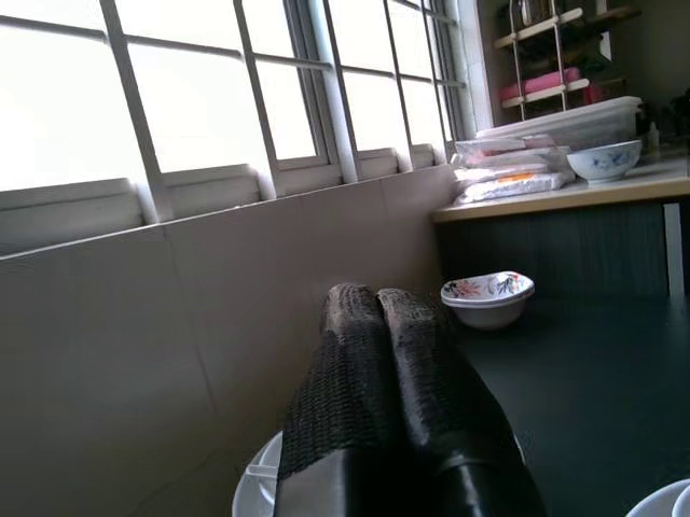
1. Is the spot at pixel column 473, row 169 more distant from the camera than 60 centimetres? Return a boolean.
true
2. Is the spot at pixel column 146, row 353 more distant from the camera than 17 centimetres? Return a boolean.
true
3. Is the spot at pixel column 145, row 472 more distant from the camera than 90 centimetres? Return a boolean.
false
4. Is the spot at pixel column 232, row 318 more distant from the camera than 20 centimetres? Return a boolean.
true
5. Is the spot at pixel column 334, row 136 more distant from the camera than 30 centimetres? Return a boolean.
true
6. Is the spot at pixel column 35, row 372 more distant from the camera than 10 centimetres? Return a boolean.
true
